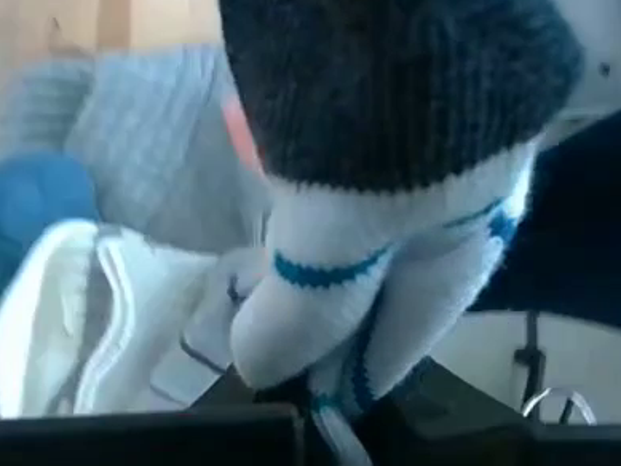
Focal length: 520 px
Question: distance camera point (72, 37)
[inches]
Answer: ~8.9 in

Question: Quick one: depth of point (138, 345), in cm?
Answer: ~16.3 cm

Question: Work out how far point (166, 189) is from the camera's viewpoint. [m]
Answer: ~0.190 m

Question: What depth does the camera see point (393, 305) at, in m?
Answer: ~0.068 m

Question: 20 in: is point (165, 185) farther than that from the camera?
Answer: nope

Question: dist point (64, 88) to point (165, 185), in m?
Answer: ~0.051 m

